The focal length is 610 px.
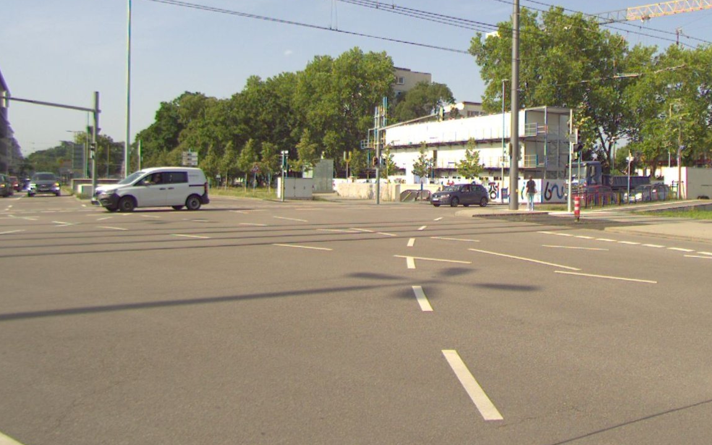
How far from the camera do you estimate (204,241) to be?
1267cm

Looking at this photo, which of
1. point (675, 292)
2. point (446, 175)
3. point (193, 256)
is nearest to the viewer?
point (675, 292)

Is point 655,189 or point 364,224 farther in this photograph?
point 655,189

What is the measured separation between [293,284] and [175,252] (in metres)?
3.66

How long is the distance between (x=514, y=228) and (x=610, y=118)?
62040mm

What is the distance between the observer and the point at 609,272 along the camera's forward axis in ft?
30.7

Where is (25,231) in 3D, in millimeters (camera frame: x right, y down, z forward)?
(-7244, 158, 14435)

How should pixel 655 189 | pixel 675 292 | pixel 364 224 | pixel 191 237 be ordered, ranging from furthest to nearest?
pixel 655 189 > pixel 364 224 > pixel 191 237 > pixel 675 292

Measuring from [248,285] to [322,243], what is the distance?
465cm

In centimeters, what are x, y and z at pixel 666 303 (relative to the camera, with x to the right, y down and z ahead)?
(377, 96, 710)

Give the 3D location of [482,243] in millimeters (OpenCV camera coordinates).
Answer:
(2695, 426, 12750)

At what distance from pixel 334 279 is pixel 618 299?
374 cm

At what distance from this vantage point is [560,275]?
8846 millimetres

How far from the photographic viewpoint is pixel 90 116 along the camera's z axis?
125 ft

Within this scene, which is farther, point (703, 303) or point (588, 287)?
point (588, 287)

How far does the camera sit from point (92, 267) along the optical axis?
9.40 metres

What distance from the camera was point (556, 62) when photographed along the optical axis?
64846 millimetres

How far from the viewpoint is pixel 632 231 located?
1554 centimetres

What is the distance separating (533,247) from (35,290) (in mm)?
8588

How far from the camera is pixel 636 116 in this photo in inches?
2745

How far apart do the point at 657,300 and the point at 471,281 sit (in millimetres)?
2411

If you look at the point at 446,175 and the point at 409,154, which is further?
the point at 409,154

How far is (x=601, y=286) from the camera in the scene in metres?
8.11
